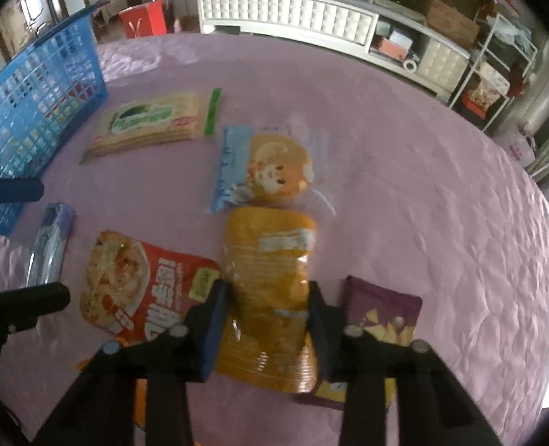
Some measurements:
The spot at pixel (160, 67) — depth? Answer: Roughly 22.2 cm from the viewpoint.
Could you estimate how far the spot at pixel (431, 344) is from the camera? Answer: Close to 11.1 cm.
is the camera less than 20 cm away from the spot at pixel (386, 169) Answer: yes
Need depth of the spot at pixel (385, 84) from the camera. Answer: I'd say 22.7 cm.
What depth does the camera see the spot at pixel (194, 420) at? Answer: Around 8.8 cm.
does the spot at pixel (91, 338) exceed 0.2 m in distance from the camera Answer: no
